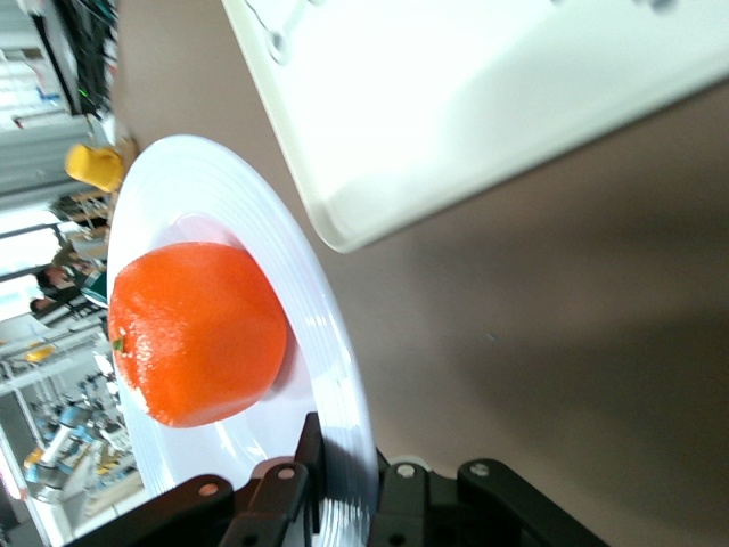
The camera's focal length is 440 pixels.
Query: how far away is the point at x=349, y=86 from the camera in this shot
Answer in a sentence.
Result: In this image, the depth of the point at x=349, y=86 is roughly 295 mm.
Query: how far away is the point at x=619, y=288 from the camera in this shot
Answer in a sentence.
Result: In this image, the depth of the point at x=619, y=288 is roughly 199 mm.
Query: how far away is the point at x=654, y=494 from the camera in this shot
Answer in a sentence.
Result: In this image, the depth of the point at x=654, y=494 is roughly 211 mm.
